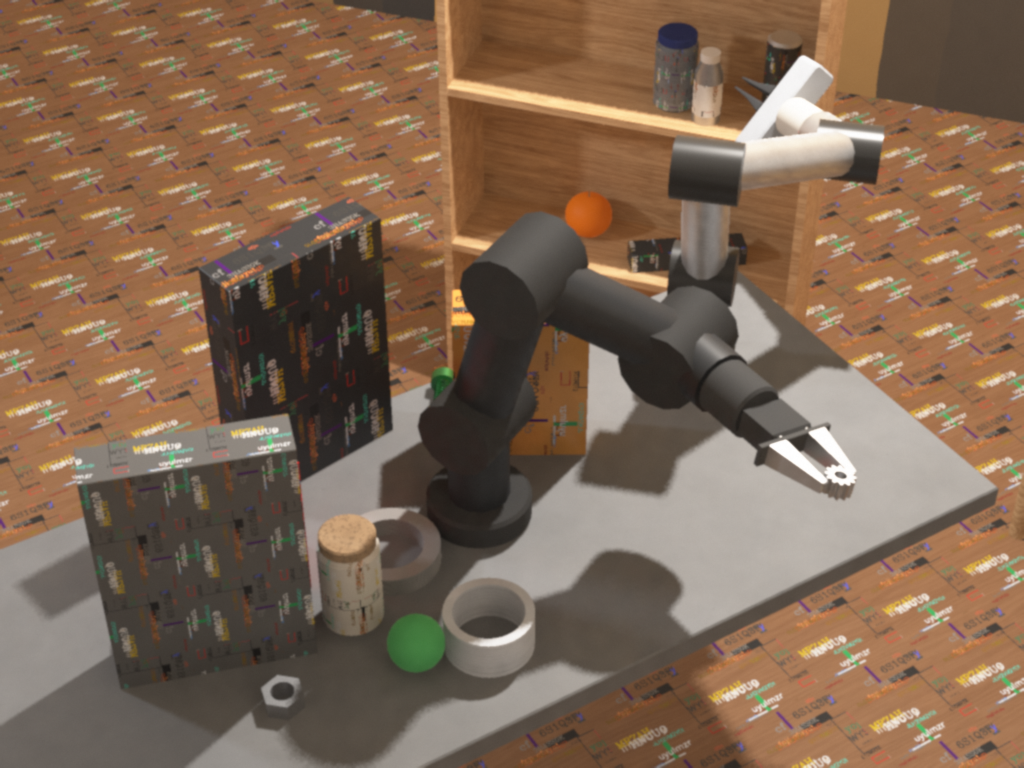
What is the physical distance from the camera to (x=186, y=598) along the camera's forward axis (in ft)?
5.857

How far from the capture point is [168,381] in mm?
3290

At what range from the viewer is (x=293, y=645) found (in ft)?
6.117

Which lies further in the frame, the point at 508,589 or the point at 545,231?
the point at 508,589

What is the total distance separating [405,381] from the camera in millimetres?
3289

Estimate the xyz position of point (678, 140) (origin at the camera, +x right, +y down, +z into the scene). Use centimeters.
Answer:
(18.2, -26.7, 198.2)

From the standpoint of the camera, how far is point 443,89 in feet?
9.464

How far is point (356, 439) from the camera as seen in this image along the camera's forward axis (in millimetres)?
2111

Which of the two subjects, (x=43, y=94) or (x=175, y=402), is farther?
(x=43, y=94)

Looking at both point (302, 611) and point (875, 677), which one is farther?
point (875, 677)

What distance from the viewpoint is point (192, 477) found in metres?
1.688

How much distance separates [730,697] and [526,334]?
3.723 feet

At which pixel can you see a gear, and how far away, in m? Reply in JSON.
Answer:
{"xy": [839, 482], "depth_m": 1.704}

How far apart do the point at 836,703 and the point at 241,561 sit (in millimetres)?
1241

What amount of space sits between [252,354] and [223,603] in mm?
277

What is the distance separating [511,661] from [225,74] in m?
2.566

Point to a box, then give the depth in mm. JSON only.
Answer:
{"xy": [305, 332], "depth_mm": 1961}

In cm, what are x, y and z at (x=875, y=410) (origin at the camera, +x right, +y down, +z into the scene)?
(43.7, 3.2, 217.5)

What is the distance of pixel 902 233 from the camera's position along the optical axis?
11.947 feet
